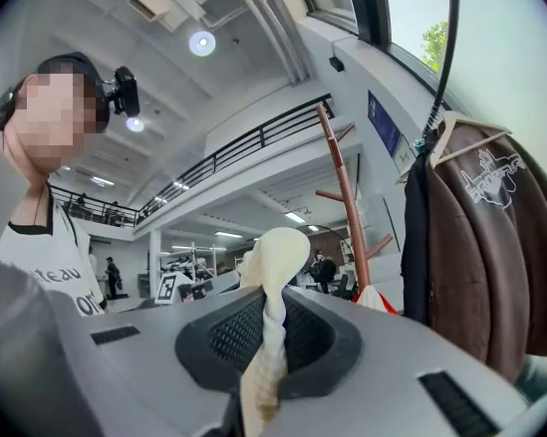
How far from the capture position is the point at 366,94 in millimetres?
818

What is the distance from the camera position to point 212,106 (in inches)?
143.57

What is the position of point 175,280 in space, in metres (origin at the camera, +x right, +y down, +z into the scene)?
(-0.185, 0.120, 0.248)

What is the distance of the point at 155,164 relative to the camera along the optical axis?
4.72 meters

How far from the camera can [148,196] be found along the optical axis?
505.7 cm

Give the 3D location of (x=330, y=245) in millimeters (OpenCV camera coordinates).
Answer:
(2036, 985, 5172)

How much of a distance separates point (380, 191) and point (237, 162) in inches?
83.68

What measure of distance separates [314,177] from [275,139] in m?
1.06

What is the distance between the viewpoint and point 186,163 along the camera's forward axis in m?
4.11

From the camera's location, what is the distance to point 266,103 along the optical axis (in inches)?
115.76

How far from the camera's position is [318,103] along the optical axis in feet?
7.09

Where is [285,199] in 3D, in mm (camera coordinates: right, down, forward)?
(295, -466, 3662)

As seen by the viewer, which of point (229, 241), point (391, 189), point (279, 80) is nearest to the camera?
point (391, 189)

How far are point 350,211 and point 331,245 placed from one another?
205.36 inches

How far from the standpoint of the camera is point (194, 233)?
547.3 centimetres

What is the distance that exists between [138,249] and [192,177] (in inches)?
159.13

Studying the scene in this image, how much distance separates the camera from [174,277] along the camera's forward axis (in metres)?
0.25

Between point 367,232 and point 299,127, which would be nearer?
point 367,232

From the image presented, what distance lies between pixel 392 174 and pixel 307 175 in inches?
73.79

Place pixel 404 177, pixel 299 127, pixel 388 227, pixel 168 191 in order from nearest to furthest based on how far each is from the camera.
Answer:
pixel 404 177 → pixel 388 227 → pixel 299 127 → pixel 168 191

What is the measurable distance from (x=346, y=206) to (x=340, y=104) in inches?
86.58

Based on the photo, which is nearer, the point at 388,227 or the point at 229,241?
the point at 388,227

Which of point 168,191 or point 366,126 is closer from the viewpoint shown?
point 366,126
